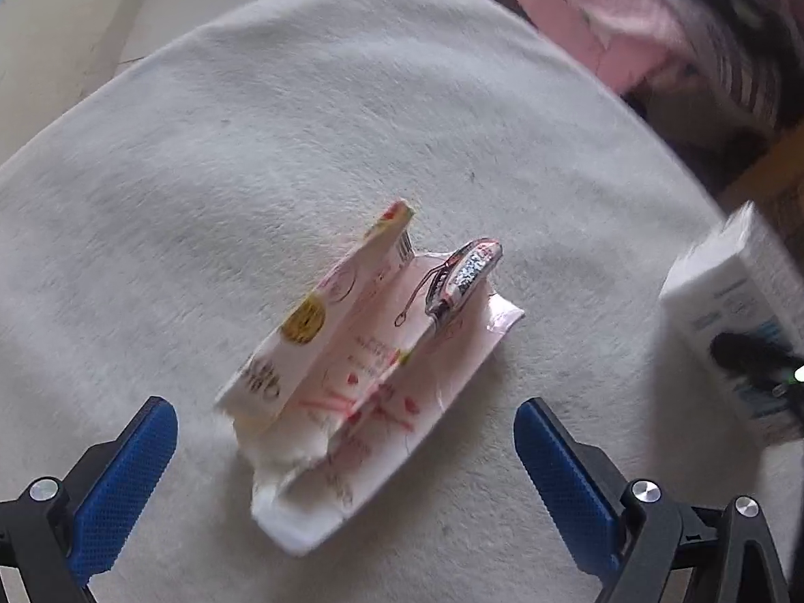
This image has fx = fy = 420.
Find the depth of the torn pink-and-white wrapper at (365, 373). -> 0.111 meters.
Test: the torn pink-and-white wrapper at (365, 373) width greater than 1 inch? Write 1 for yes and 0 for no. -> 1
